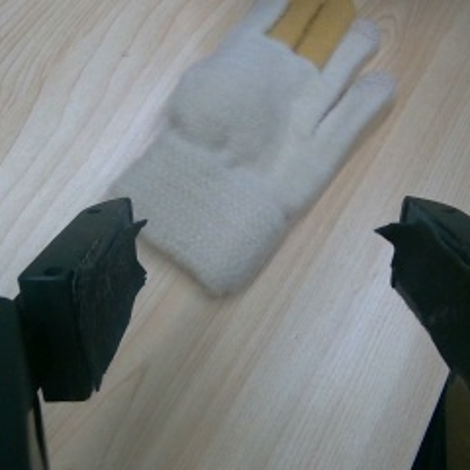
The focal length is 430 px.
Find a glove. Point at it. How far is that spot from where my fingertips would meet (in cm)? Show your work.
Where the fingertips would meet: pixel (257, 216), depth ≈ 10.8 cm
Glove: pixel (265, 114), depth ≈ 21.6 cm
Ahead = object depth - fingertip depth = 21.6 - 10.8 = 10.8 cm
Right of the fingertips ≈ 0.9 cm
Down from the fingertips ≈ -5.7 cm
Distance = √(ahead² + right² + down²) = √(10.8² + 0.9² + (-5.7)²) = 12.2 cm
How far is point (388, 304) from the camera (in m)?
0.214
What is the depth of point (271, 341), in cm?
20.0
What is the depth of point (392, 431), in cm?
19.4
